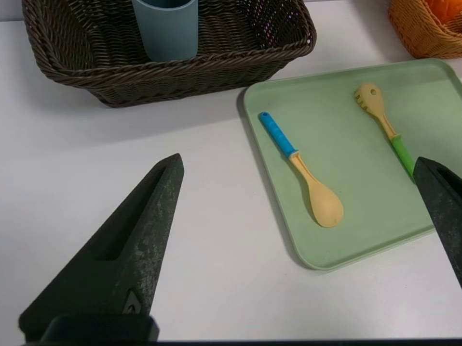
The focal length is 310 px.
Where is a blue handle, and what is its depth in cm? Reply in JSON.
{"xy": [268, 121], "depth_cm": 42.0}
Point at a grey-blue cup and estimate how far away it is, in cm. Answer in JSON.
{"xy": [167, 17], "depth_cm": 32.5}
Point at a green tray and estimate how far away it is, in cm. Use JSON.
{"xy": [334, 133], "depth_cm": 44.5}
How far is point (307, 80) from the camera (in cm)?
46.9
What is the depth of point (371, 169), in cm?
43.3
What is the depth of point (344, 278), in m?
0.37
